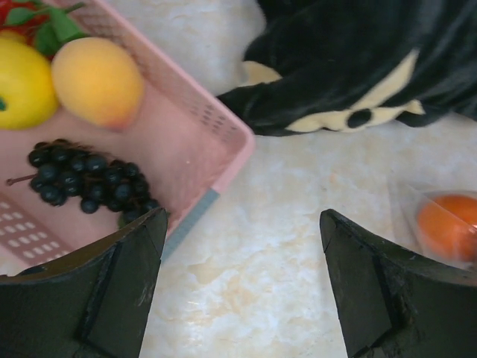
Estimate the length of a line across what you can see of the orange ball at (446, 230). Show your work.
True size ≈ 7.4 cm
Endpoints: (446, 195), (446, 258)
Size in pixels = 258 - 195 = 63 px
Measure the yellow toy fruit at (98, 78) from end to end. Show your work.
True size ≈ 7.5 cm
Endpoints: (82, 118), (113, 42)
Size in pixels = sqrt((113 - 82)^2 + (118 - 42)^2) = 82 px
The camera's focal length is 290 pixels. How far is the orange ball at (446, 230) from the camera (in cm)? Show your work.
Depth = focal length * true size / size in pixels = 290 * 7.4 / 63 = 34.1 cm
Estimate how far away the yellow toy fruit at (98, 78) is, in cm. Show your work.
Depth = focal length * true size / size in pixels = 290 * 7.5 / 82 = 26.5 cm
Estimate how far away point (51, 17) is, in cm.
26.4
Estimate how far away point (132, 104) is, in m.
0.28
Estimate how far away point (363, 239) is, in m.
0.10
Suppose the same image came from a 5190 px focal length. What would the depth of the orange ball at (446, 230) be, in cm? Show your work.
Depth = focal length * true size / size in pixels = 5190 * 7.4 / 63 = 609.6 cm
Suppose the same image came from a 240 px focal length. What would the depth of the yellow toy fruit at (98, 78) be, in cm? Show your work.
Depth = focal length * true size / size in pixels = 240 * 7.5 / 82 = 22.0 cm
